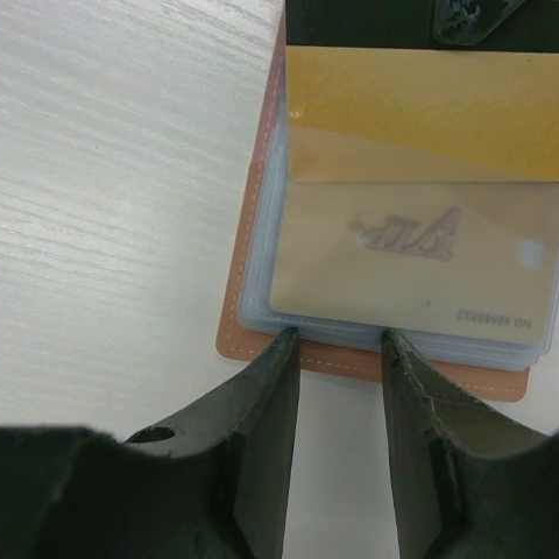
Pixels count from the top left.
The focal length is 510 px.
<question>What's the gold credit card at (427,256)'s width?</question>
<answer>Best guess: 0.042 m.</answer>
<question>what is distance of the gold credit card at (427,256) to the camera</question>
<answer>About 0.145 m from the camera.</answer>
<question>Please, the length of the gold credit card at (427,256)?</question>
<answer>I'd say 0.084 m.</answer>
